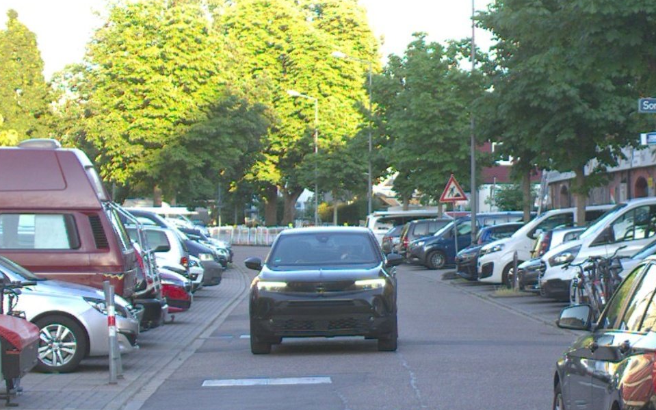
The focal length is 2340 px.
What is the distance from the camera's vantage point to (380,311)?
91.6ft

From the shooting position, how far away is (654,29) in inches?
1400

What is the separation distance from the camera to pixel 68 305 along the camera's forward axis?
82.1 ft

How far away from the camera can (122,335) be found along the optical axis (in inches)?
893

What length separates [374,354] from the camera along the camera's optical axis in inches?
1117

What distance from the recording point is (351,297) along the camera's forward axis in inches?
1094

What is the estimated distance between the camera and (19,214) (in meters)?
27.6

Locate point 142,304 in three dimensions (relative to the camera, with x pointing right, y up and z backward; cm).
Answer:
(-202, -107, -2551)

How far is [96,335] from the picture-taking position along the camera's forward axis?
2506 cm

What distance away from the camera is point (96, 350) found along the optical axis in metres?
25.0

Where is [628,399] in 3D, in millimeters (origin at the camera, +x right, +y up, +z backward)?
(1402, -901, -10895)

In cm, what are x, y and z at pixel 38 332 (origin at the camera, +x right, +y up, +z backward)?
(-251, -110, -2031)
